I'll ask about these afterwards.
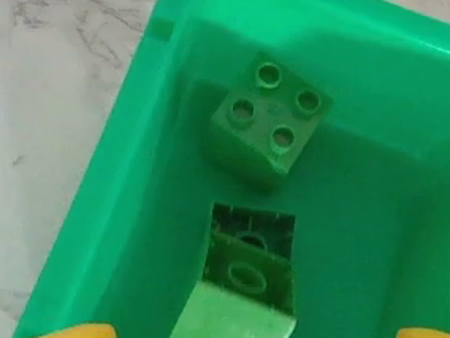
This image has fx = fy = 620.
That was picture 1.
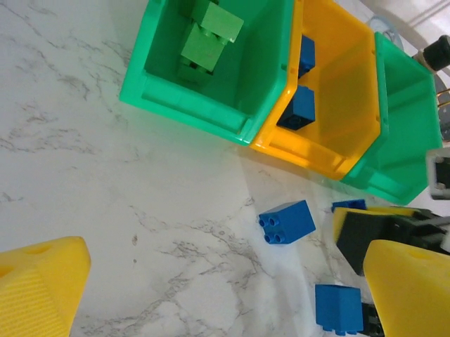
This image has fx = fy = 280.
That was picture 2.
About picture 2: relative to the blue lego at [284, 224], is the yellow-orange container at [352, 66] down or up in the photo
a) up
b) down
a)
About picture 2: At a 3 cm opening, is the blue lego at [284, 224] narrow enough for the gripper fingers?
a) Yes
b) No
b)
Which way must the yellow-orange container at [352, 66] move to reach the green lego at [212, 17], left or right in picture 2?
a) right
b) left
b)
